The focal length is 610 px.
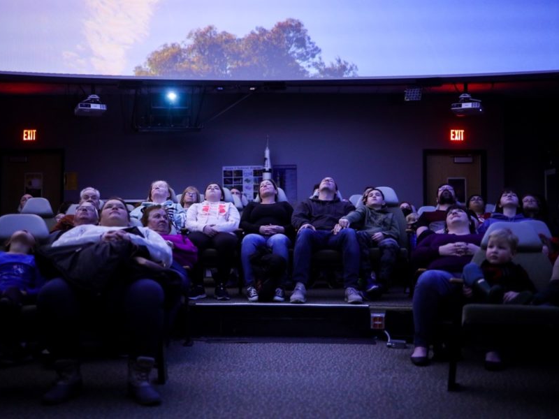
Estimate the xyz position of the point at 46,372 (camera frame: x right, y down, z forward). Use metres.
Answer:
(-1.27, 0.89, 3.31)

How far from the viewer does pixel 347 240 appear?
186 inches

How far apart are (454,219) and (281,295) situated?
4.45ft

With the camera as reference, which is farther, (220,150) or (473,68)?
(220,150)

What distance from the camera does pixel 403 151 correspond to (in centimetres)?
921

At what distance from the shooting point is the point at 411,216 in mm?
6630

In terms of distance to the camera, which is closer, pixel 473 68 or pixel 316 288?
pixel 316 288

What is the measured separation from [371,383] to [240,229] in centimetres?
233

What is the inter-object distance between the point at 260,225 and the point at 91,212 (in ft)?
5.70

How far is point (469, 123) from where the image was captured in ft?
30.5

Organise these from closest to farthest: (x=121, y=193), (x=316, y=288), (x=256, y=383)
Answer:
(x=256, y=383) → (x=316, y=288) → (x=121, y=193)

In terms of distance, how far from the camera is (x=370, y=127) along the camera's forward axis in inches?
363

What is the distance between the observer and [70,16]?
23.8 feet

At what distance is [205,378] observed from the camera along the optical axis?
3.16 meters

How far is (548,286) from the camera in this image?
3.14m

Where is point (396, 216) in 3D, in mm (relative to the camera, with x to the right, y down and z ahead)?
(1013, 63, 5288)

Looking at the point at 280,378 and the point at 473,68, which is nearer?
the point at 280,378

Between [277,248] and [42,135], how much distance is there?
586cm

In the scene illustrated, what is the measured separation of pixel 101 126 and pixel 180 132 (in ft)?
4.00

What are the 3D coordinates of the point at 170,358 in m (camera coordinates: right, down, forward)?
(-0.65, 0.89, 3.62)

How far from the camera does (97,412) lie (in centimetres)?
258

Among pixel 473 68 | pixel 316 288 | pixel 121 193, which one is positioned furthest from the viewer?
pixel 121 193

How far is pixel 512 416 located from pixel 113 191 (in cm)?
749
